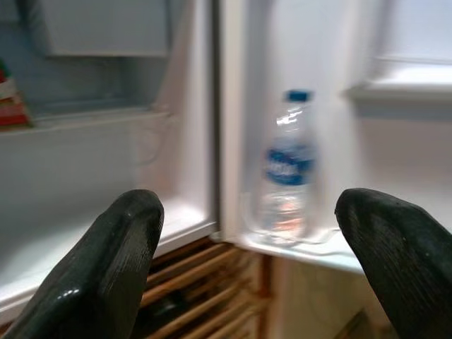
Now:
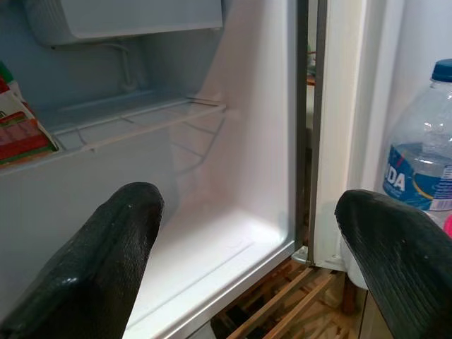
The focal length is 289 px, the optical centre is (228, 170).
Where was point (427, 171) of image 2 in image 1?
[278, 163]
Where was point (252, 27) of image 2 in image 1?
[184, 57]
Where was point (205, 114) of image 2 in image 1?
[156, 118]
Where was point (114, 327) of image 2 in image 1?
on the gripper
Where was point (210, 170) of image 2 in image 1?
[161, 165]
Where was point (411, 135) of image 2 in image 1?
[273, 139]
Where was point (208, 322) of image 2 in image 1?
hidden
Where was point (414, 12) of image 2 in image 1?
[275, 57]
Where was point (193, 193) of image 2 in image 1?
[146, 183]
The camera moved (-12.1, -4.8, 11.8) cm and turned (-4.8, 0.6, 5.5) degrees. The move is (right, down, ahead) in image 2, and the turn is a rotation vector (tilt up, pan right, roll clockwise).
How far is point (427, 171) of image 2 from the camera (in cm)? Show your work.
Same point in image 1: (278, 163)
Lens distortion: small
Corrected for the turn = (278, 163) rotated by (4.8, -0.6, -5.5) degrees = (273, 134)
Disparity in x = 273 - 427 = -154 px
Pixels from centre = 273 - 228 = 45 px
Depth = (focal length * move right - pixels from centre * move ahead) / disparity = (289 * (-12.1) - 45 * 11.8) / (-154) = (-3496.9 - 531) / (-154) = -4027.9 / (-154) = 26.2 cm
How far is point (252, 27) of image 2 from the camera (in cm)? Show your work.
Same point in image 1: (184, 57)
Lens distortion: small
Corrected for the turn = (184, 57) rotated by (4.8, -0.6, -5.5) degrees = (167, 33)
Disparity in x = 167 - 252 = -85 px
Pixels from centre = 167 - 228 = -61 px
Depth = (focal length * move right - pixels from centre * move ahead) / disparity = (289 * (-12.1) - (-61) * 11.8) / (-85) = (-3496.9 - (-719.8)) / (-85) = -2777.1 / (-85) = 32.7 cm
